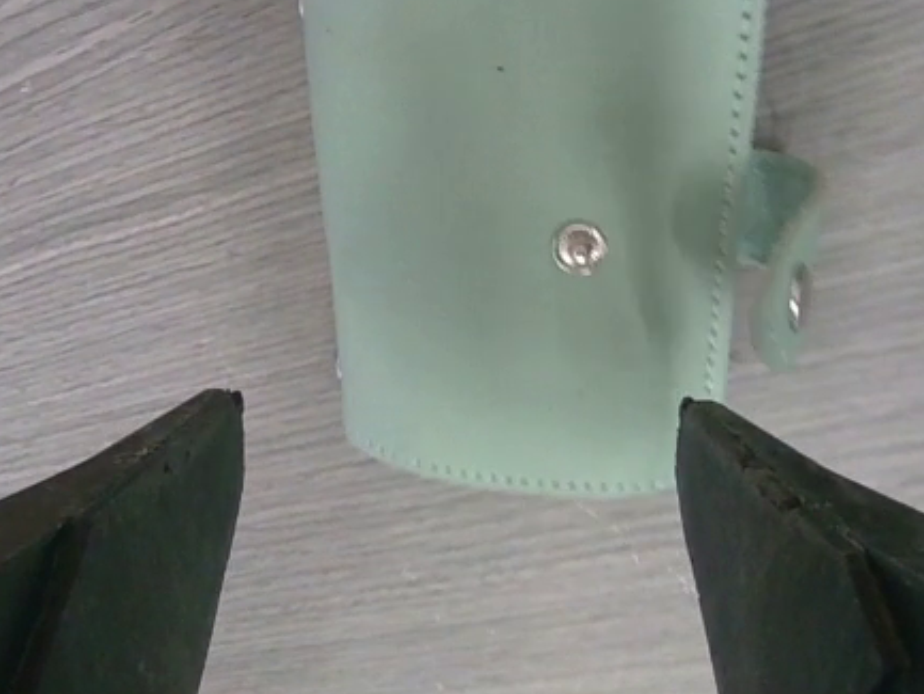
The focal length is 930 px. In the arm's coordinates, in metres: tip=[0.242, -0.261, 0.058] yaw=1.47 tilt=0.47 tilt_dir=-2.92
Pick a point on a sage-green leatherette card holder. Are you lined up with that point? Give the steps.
Sage-green leatherette card holder: at (530, 30)
Going straight down, the gripper lands at: (474, 365)
Error right in the picture: about 0.009 m
Error up in the picture: about 0.059 m
Picture right, in the arm's axes = (cos(yaw), sin(yaw)) = (cos(1.47), sin(1.47)) = (0.101, 0.995)
Picture up, in the arm's axes = (-sin(yaw), cos(yaw)) = (-0.995, 0.101)
Move = error right * picture right + error up * picture up = 0.009 * (0.101, 0.995) + 0.059 * (-0.995, 0.101) = (-0.058, 0.015) m
New position = tip + move = (0.242, -0.261) + (-0.058, 0.015) = (0.184, -0.246) m
Distance to move = sqrt((-0.058)^2 + 0.015^2) = 0.060 m
Lined up (within 0.02 m)? 0.060 >= 0.02, so no
